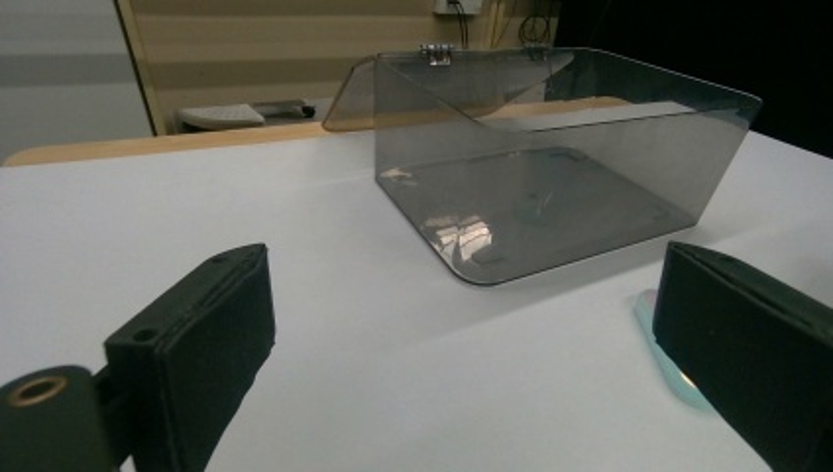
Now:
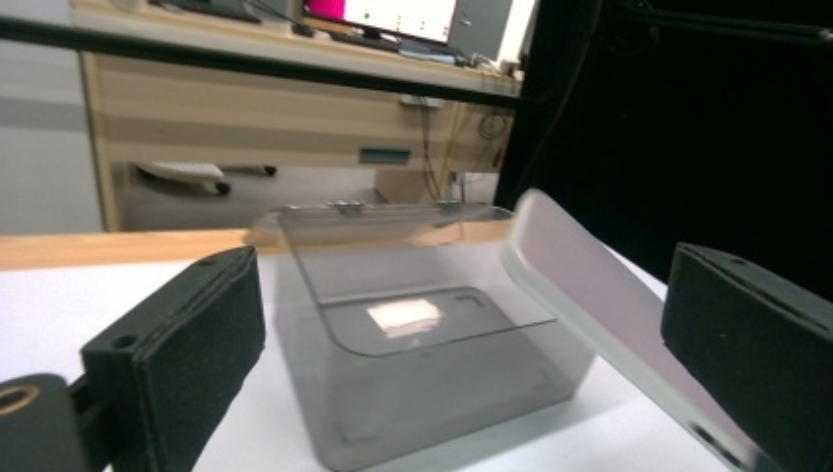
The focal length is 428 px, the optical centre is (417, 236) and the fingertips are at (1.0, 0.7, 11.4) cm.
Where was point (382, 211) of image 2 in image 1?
[471, 56]
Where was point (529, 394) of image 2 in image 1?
[649, 223]
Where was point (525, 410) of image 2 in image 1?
[650, 235]
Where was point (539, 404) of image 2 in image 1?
[663, 230]
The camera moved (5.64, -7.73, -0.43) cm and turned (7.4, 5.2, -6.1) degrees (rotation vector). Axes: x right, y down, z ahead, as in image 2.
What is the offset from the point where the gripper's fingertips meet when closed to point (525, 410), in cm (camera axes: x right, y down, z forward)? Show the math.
Same point in image 1: (650, 235)
Lens distortion: small
Without the rotation = (650, 235) rotated by (-7.4, -5.2, 6.1) degrees = (600, 311)
Disparity in y = 311 − 410 = -99 px
Pixels from centre = 311 − 236 = 75 px
Depth = (focal length × move down − pixels from centre × move ahead) ÷ disparity = (428 × (-7.73) − 75 × (-0.43)) ÷ (-99) = (-3308.44 − (-32.25)) ÷ (-99) = -3276.19 ÷ (-99) = 33.1 cm
Right of the camera = (x − centre x) × depth ÷ focal length = (525 − 417) × 33.1 ÷ 428 = 8.4 cm
Down from the camera = (y − centre y) × depth ÷ focal length = (410 − 236) × 33.1 ÷ 428 = 13.5 cm
Offset = (right, down, depth) − fingertips = (8.4, 13.5, 33.1) − (1.0, 0.7, 11.4) = (7.4, 12.8, 21.7) cm
Between the fingers? no
